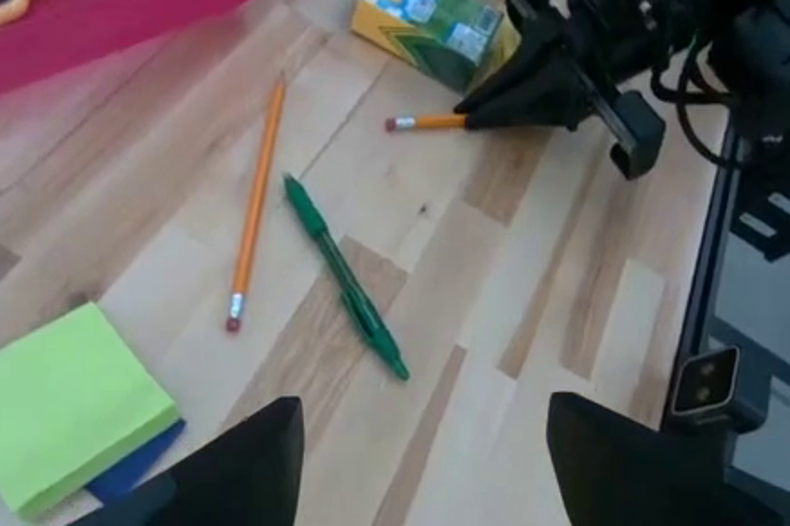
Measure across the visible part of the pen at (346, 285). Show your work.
Actual size ≈ 14.1 cm
Opposite edges: (284, 178), (400, 378)
Size in the image = √((400 − 284)² + (378 − 178)²) = 231 px
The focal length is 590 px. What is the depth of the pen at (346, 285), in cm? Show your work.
Depth = focal length × actual size / size in the image = 590 × 14.1 / 231 = 36.0 cm
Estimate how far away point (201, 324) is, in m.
0.32
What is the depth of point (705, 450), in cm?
34.1
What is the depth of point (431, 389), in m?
0.34
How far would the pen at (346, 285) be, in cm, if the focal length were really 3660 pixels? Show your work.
Depth = focal length × actual size / size in the image = 3660 × 14.1 / 231 = 223.4 cm
